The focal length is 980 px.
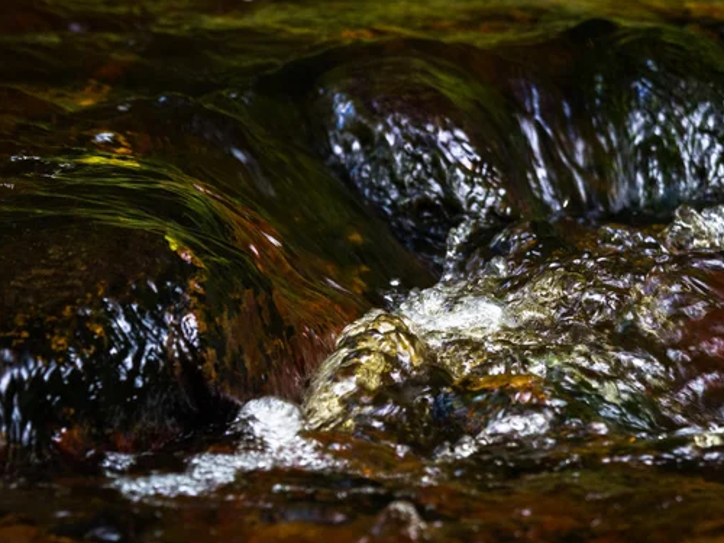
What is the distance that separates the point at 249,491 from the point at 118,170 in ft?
4.73

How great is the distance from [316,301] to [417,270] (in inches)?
44.3

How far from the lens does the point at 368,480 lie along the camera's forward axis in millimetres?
2146

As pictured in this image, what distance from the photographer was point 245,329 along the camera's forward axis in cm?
262

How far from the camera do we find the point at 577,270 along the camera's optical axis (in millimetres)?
3622

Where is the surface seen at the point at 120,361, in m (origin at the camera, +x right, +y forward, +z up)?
(-0.57, 2.33, -0.21)

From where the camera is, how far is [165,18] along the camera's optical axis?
6.07 metres

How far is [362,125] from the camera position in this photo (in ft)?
15.1

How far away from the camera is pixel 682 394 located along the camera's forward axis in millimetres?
2866

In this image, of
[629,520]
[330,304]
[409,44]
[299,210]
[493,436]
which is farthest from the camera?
[409,44]

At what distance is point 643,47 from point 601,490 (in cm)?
412

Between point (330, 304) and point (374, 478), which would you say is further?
point (330, 304)

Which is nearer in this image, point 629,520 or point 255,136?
point 629,520

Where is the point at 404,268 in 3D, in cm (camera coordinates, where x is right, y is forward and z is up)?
(18, 412, 1)

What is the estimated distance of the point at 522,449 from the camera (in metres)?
2.34

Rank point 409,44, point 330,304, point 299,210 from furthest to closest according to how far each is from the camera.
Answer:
point 409,44 → point 299,210 → point 330,304

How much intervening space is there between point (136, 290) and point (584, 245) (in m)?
2.60

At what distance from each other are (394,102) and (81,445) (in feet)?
9.19

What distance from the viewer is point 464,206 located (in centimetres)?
457

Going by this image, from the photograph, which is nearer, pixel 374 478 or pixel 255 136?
pixel 374 478

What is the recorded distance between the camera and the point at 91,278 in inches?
95.6

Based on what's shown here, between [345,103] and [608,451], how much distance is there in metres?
2.76

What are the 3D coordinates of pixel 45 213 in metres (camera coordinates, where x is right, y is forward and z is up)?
(-0.86, 2.69, 0.16)
